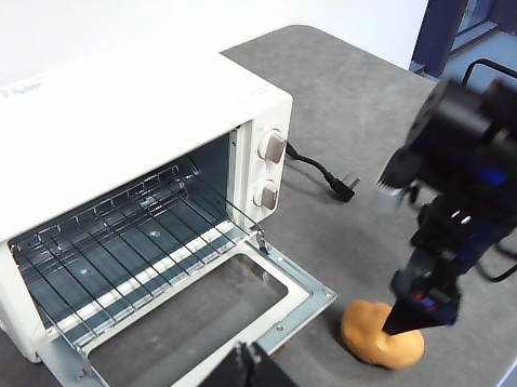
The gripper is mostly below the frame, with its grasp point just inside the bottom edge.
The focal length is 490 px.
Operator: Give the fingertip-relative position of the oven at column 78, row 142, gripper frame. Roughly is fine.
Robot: 160 millimeters left, 13 millimeters up and 369 millimeters forward.
